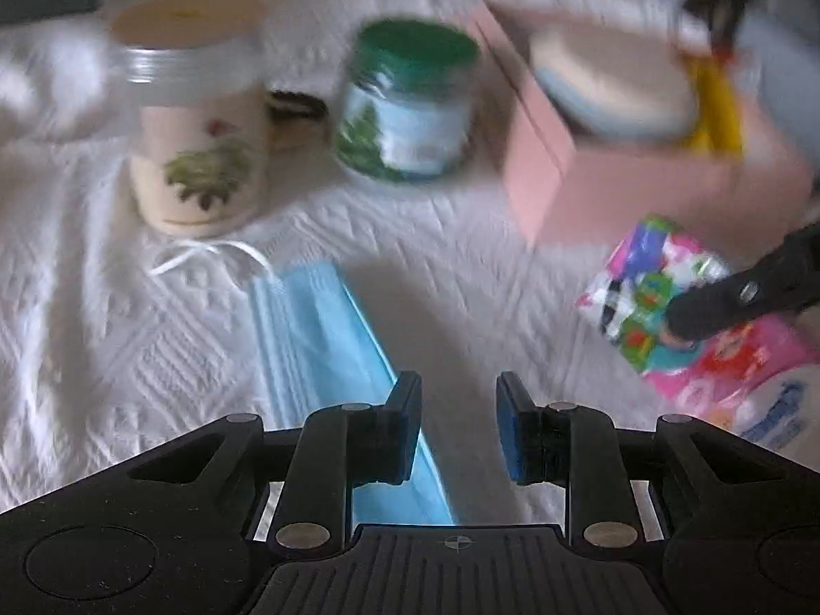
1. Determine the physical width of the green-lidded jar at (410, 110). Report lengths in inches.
~2.7 inches
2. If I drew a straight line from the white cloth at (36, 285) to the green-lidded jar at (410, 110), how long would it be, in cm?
~20.1 centimeters
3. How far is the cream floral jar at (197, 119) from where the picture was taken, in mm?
~190 millimeters
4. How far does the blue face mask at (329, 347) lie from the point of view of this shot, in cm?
~19.4 centimeters
